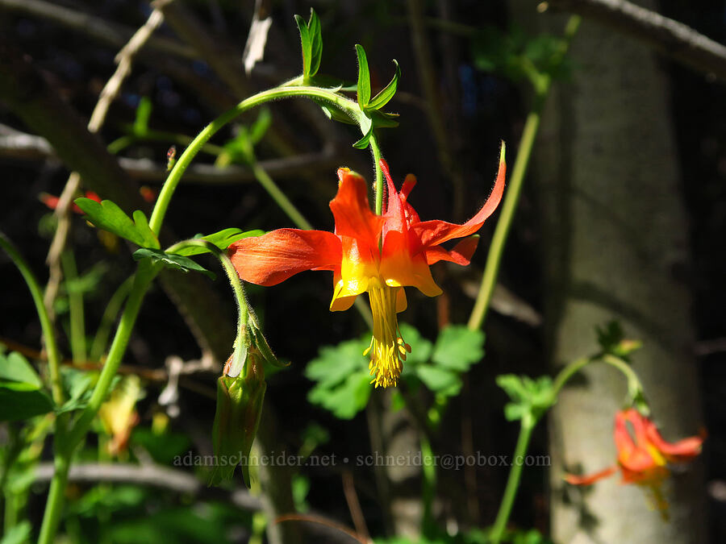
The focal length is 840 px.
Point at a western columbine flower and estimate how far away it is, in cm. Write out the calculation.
Location: (367, 258)
Opposite edges: (239, 272), (476, 243)
Size in the image = sqrt((476 - 239)**2 + (272 - 243)**2) = 239 px
Physical size ~ 3.8 cm
Distance from the camera = focal length * physical size / size in the image = 840 * 3.8 / 239 = 13.4 cm
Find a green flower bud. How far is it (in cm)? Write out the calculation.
Location: (237, 419)
Opposite edges: (224, 479), (252, 350)
Size in the image = sqrt((252 - 224)**2 + (479 - 350)**2) = 132 px
Physical size ~ 2.1 cm
Distance from the camera = focal length * physical size / size in the image = 840 * 2.1 / 132 = 13.4 cm
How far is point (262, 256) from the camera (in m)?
0.127
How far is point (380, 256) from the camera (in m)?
0.133
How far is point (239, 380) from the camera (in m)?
0.131
